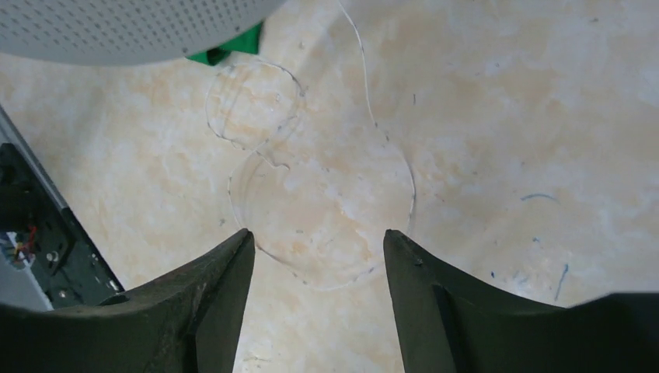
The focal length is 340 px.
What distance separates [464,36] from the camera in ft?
0.739

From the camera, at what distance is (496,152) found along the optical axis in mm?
221

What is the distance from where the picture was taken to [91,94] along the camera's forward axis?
397 mm

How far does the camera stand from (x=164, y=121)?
0.348 meters

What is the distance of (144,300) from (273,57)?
256 mm

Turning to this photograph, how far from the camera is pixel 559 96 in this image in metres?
0.204

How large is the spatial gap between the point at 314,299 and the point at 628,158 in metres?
0.235

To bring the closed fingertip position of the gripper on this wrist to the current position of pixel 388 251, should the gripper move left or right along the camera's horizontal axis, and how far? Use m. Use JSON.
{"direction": "right", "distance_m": 0.029}

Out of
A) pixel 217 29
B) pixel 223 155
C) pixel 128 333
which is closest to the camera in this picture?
pixel 128 333

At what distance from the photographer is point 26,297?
1.547 feet

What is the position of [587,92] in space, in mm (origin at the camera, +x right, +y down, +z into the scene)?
(154, -58, 199)

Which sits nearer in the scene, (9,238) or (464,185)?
(464,185)

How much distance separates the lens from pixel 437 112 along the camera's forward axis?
235 millimetres

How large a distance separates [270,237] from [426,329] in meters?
0.223

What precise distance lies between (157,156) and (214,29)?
0.225 meters

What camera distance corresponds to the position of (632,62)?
19.0 centimetres

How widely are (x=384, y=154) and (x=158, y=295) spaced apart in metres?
0.200

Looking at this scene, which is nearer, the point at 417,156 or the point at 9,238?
the point at 417,156

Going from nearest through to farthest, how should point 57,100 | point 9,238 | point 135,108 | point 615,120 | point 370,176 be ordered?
point 615,120
point 370,176
point 135,108
point 57,100
point 9,238

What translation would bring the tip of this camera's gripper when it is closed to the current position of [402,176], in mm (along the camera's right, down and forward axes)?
(57, -30, 99)

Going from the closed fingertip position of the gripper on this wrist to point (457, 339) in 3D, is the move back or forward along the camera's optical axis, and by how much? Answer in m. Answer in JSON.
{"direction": "back", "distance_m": 0.079}

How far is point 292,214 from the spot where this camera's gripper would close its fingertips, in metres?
0.142

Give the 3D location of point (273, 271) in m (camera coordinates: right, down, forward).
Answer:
(-0.050, 0.074, 0.299)

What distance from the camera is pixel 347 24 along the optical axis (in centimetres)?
25.9

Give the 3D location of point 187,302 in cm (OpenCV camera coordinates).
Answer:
(-3.3, 2.6, 7.7)

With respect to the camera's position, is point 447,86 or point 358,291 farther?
point 358,291

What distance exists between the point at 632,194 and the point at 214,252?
0.229 meters
